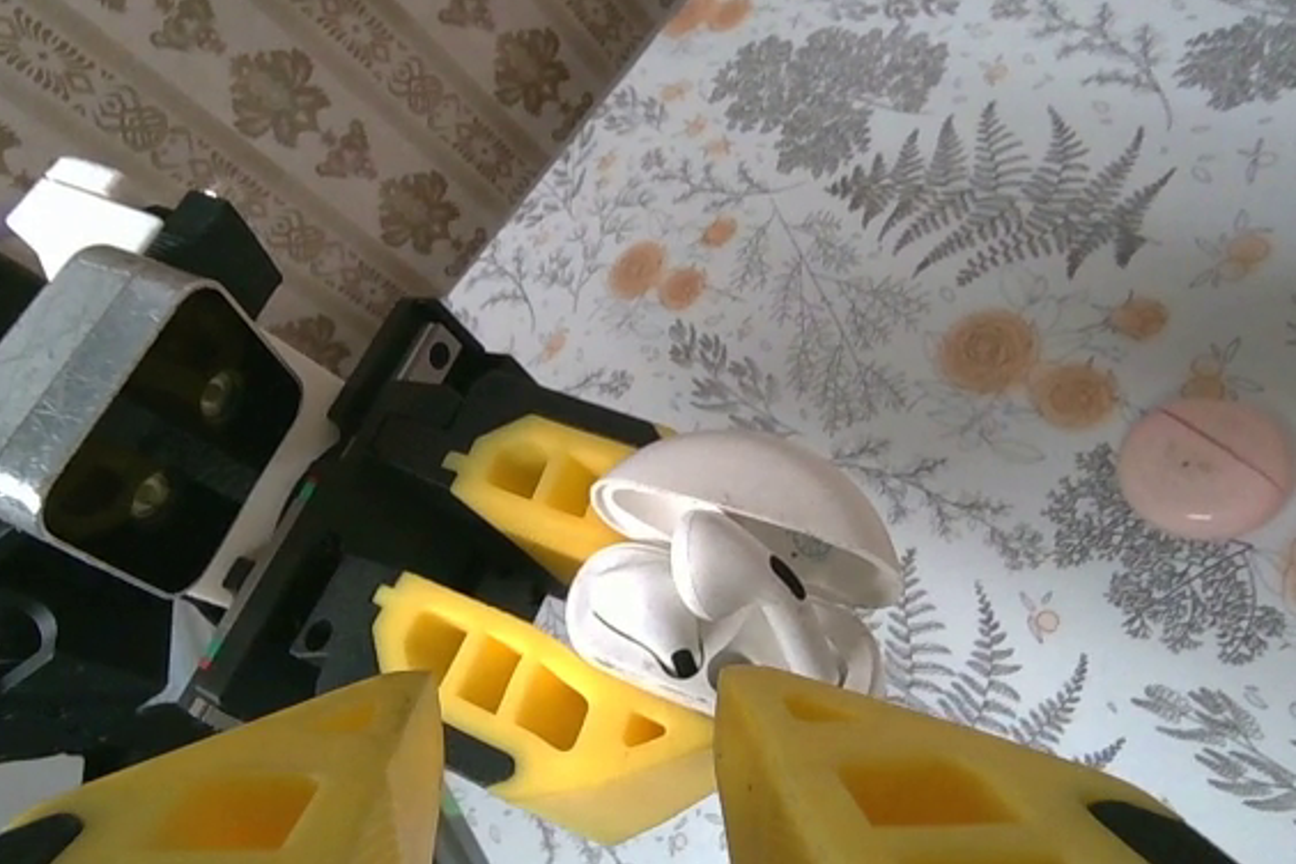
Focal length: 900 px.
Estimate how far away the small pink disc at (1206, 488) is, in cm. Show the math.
True span ≈ 4.7 cm
Endpoints: (1206, 400), (1206, 538)
Span in pixels = 538 - 400 = 138 px
Depth = focal length * true span / span in pixels = 900 * 4.7 / 138 = 30.7 cm
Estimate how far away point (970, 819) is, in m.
0.068
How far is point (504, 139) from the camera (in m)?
0.715
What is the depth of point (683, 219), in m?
0.538
